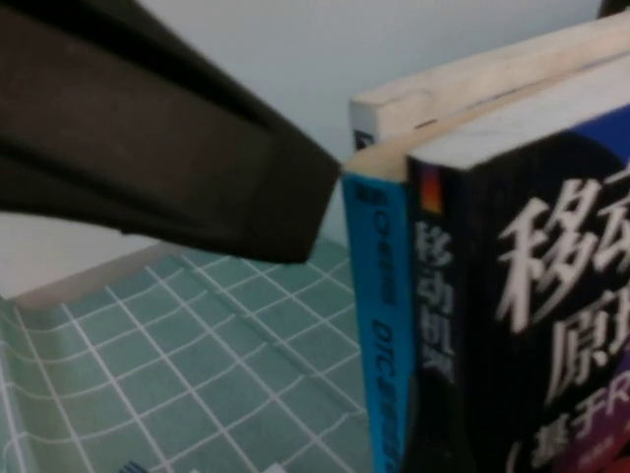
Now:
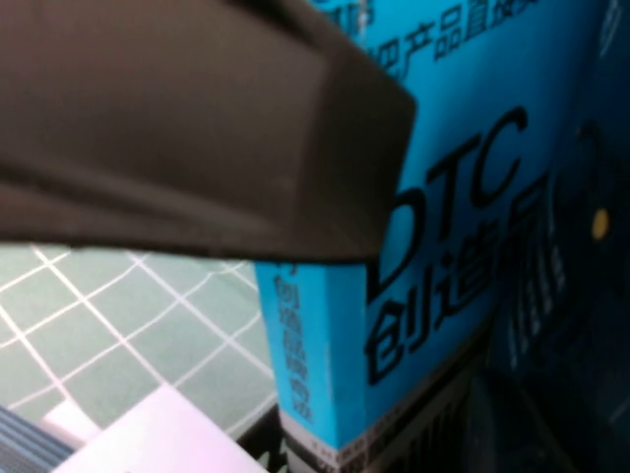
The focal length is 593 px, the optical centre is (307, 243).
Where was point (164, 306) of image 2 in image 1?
[259, 403]
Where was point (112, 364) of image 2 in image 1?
[212, 451]
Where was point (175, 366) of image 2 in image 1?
[267, 458]
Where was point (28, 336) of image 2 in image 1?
[142, 419]
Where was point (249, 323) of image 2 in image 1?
[335, 424]
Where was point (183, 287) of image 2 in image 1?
[277, 386]
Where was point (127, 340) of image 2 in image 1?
[226, 430]
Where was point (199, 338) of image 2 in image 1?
[289, 434]
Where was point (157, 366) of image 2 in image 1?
[252, 456]
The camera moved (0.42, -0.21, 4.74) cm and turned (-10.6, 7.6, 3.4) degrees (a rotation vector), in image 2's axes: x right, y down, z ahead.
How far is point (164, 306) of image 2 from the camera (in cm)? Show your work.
In image 1: (259, 403)
Lens distortion: small
Corrected for the turn = (259, 403) rotated by (10.6, -7.6, -3.4) degrees = (188, 296)
Parallax in x = 188 - 164 = 24 px
Pixels from centre = 188 - 307 = -119 px
Depth = (focal length × move right - pixels from centre × move ahead) / parallax = (593 × 0.42 - (-119) × 4.74) / 24 = (249.06 - (-564.06)) / 24 = 813.12 / 24 = 33.9 cm
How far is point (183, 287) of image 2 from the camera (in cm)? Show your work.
In image 1: (277, 386)
Lens distortion: small
Corrected for the turn = (277, 386) rotated by (10.6, -7.6, -3.4) degrees = (204, 279)
Parallax in x = 204 - 183 = 21 px
Pixels from centre = 204 - 307 = -103 px
Depth = (focal length × move right - pixels from centre × move ahead) / parallax = (593 × 0.42 - (-103) × 4.74) / 21 = (249.06 - (-488.22)) / 21 = 737.28 / 21 = 35.1 cm
